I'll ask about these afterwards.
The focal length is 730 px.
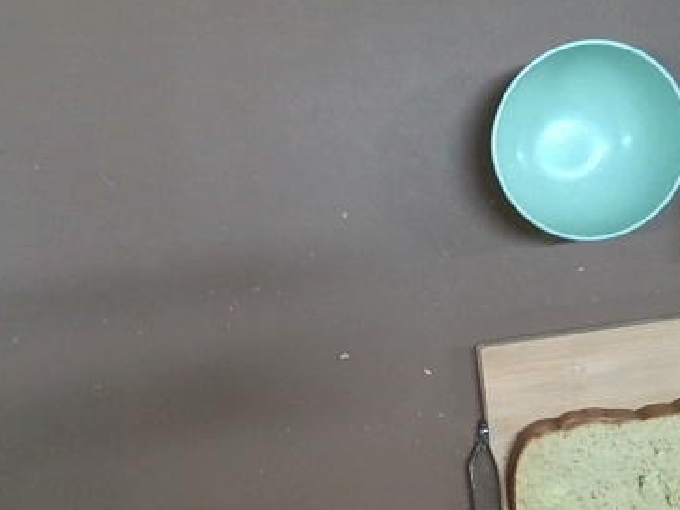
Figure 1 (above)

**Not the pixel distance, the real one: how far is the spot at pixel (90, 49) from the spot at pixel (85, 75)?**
2.0 centimetres

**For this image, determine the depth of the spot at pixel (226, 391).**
55.7 centimetres

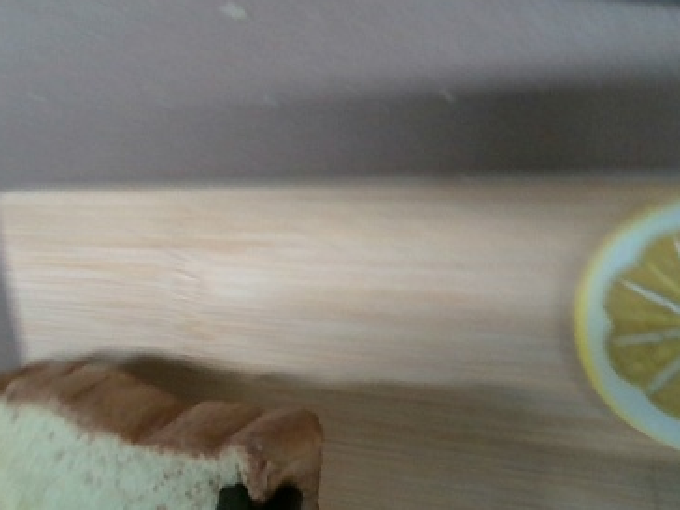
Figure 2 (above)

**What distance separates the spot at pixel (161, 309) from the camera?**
21.1 centimetres

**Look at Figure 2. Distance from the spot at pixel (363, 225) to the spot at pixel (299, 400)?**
5.5 centimetres

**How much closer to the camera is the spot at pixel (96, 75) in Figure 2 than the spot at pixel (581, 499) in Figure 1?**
33.2 centimetres

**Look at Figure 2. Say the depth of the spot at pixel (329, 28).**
18.3 centimetres

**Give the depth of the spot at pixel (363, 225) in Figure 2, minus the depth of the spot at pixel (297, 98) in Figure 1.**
-35.7 centimetres

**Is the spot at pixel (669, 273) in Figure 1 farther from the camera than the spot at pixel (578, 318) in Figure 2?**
yes

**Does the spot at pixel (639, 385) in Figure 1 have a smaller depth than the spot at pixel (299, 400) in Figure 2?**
no

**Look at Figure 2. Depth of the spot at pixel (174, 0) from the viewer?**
19.6 centimetres

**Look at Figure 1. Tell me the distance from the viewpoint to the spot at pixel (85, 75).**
53.3 centimetres

